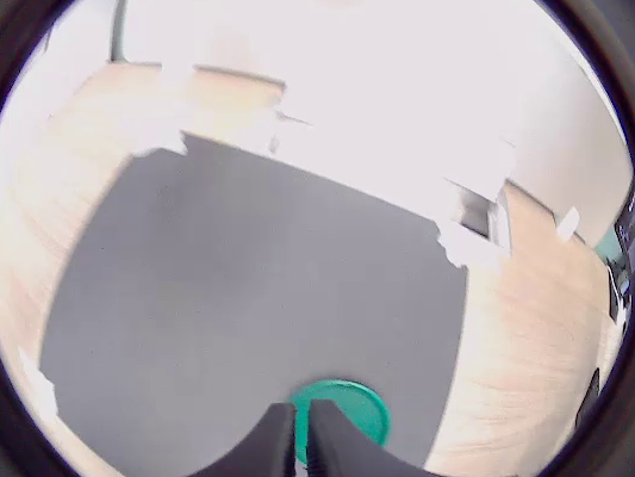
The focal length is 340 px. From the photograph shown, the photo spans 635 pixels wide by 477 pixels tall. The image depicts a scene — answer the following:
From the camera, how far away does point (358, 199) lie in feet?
1.12

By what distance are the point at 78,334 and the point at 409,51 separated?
45.1 centimetres

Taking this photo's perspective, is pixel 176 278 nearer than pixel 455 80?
Yes

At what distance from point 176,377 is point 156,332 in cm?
4.2

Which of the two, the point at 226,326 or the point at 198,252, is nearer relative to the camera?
the point at 226,326

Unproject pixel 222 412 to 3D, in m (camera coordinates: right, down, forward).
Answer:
(-0.072, 0.134, 0.214)

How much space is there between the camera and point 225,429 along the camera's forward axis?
206mm

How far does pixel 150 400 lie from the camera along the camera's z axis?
0.664ft

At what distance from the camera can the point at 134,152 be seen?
1.062ft

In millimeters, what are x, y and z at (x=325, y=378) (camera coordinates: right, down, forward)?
(7, 110, 245)

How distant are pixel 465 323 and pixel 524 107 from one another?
0.27m

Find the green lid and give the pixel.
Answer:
(347, 409)

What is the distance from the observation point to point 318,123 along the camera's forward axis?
16.25 inches

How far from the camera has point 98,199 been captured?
284 millimetres

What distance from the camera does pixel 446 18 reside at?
0.24m

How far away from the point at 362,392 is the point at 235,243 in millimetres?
168

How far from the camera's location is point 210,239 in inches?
11.40

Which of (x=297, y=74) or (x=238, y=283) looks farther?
(x=297, y=74)
